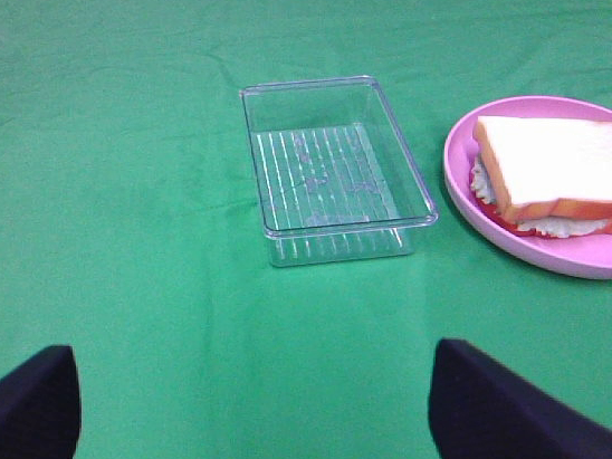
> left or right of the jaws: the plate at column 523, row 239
right
